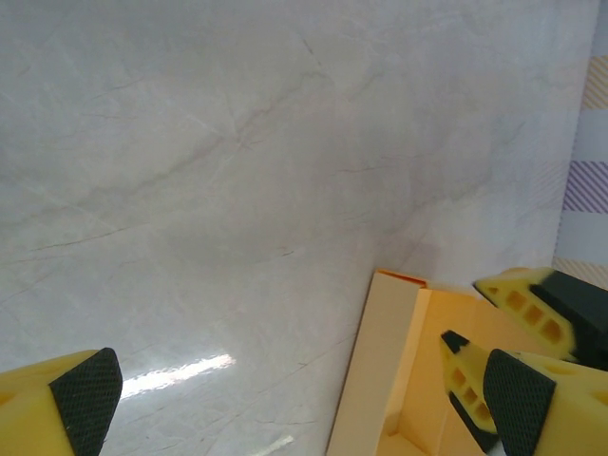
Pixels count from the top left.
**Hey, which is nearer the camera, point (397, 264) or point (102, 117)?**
It's point (102, 117).

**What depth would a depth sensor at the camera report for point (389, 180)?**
It's roughly 0.273 m from the lens.

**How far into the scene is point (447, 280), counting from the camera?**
It's roughly 0.367 m from the lens.

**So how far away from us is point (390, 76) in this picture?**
Depth: 0.256 m.

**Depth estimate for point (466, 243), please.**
It's 0.383 m away.

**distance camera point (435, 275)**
Maybe 0.347 m.

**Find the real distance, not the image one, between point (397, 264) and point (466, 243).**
The distance is about 0.126 m.

